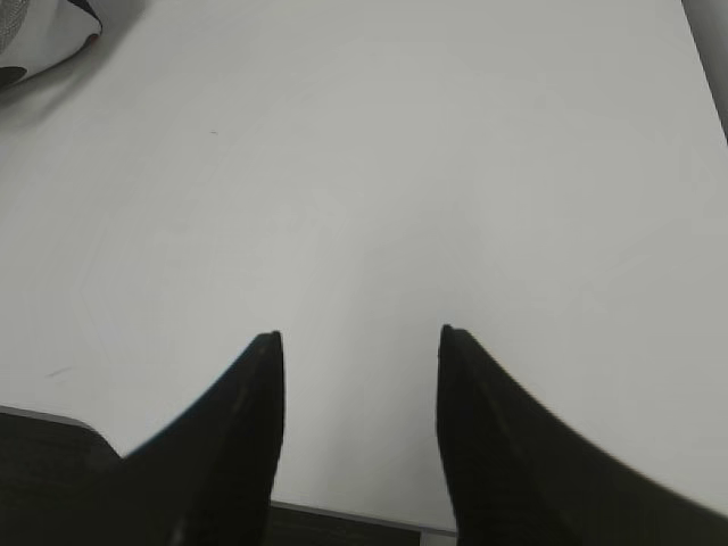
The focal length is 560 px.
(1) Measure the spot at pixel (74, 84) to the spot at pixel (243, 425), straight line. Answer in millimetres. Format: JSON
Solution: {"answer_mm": 489}
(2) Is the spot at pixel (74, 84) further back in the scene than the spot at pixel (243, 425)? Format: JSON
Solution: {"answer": true}
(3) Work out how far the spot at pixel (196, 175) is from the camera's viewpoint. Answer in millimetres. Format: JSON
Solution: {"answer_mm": 435}
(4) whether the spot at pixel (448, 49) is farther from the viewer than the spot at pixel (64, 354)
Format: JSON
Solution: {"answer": true}
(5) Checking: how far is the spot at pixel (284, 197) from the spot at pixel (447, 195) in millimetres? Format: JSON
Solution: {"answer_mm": 128}
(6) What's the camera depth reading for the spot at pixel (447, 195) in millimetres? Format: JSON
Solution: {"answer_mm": 444}
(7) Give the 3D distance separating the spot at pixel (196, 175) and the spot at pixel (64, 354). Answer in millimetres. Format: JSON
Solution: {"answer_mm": 160}
